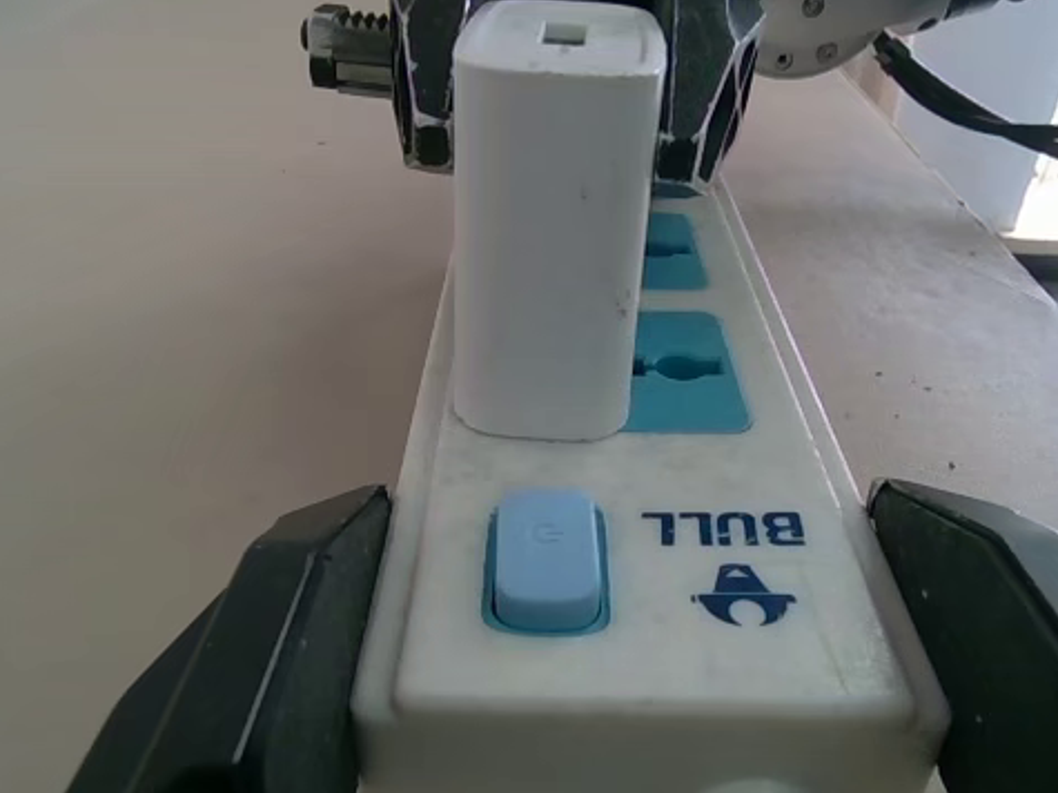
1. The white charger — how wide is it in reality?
~0.9 inches.
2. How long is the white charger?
~2.1 inches.
